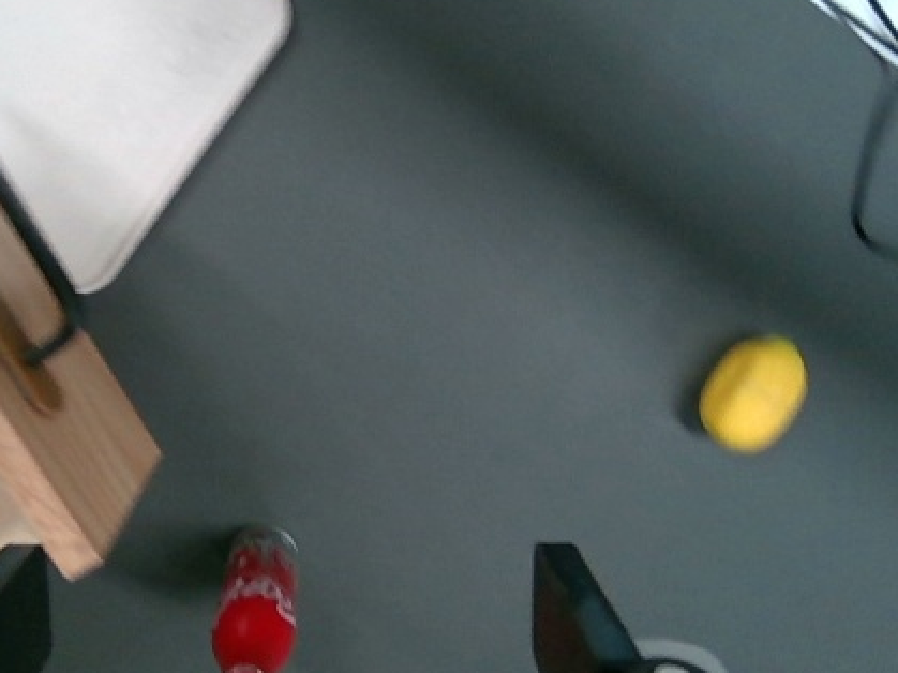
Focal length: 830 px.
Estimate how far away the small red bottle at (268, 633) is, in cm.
51.4
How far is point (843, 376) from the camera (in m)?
0.628
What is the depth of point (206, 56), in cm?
58.0
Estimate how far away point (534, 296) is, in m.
0.611
